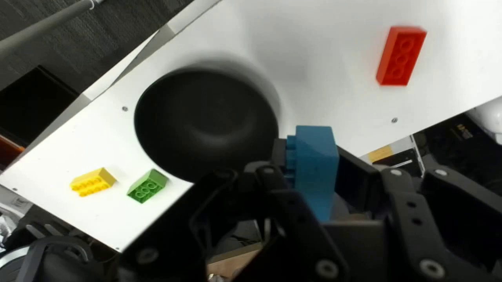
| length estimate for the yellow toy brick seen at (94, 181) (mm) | 66 |
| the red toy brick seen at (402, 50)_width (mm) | 37 |
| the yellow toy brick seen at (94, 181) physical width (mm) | 35 |
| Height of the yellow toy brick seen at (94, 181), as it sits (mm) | 23 |
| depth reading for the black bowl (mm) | 403 |
